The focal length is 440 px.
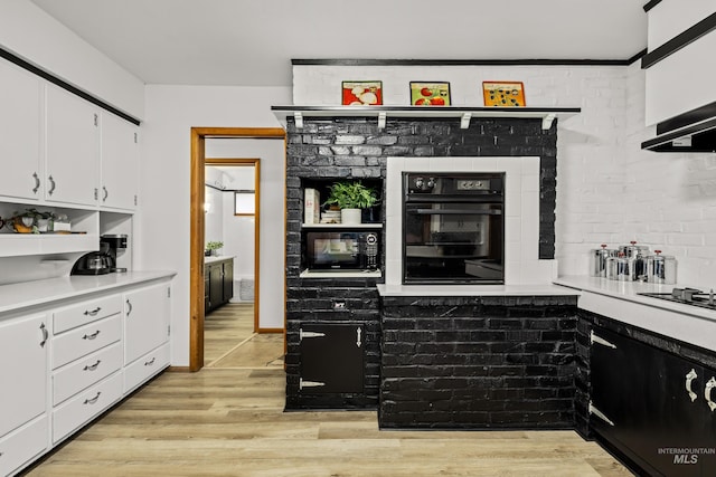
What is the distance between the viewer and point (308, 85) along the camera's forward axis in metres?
3.34

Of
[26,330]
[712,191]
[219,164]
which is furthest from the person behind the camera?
[219,164]

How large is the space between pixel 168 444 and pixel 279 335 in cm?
262

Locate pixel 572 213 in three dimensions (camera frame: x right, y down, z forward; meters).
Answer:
(1.66, -0.19, 3.39)

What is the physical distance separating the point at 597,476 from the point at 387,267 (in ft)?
5.56

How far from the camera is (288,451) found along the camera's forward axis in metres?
2.50

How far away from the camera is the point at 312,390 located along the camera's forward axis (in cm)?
308

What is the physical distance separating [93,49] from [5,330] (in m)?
2.13

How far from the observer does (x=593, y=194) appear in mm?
3389

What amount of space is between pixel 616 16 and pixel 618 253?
1561 mm

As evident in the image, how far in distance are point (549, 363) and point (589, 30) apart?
219 centimetres

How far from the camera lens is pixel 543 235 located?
314 cm

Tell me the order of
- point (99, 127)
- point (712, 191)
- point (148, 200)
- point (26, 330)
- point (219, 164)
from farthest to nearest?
point (219, 164)
point (148, 200)
point (99, 127)
point (712, 191)
point (26, 330)

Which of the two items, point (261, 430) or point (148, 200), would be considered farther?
point (148, 200)

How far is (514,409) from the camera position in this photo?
2.76 metres

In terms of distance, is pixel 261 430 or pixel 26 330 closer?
pixel 26 330

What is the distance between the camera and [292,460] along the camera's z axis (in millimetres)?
2398

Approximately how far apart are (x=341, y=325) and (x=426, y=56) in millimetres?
2096

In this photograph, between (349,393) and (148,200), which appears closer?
(349,393)

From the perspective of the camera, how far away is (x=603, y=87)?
11.1ft

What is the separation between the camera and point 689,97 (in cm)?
201

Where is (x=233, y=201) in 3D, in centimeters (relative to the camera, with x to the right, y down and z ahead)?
(-240, -71, 842)

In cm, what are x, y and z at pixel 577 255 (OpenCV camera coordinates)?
(170, 13, 339)
